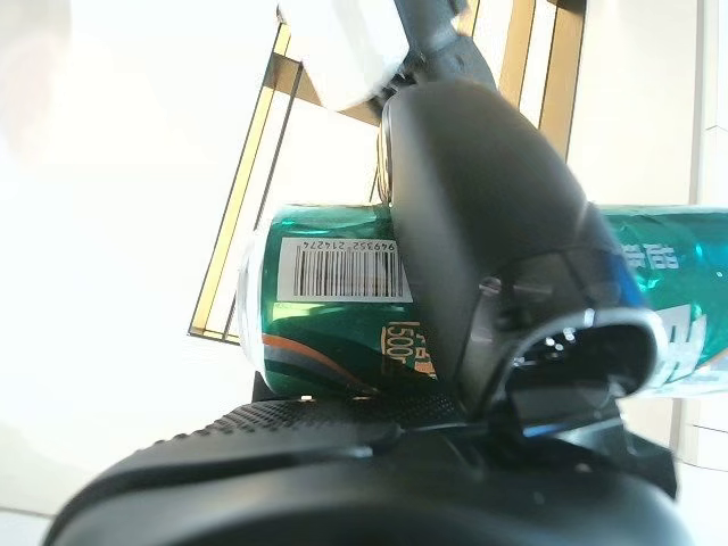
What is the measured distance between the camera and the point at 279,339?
73 mm

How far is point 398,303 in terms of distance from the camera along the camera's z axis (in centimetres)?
7.2

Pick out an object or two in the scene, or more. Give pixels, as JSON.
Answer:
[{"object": "can", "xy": [331, 296]}]

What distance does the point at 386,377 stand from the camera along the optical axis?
0.243 feet

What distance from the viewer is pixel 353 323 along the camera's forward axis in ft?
0.235

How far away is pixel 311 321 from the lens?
7.2cm

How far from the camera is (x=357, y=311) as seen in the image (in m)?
0.072

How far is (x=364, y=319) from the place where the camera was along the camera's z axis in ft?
0.235
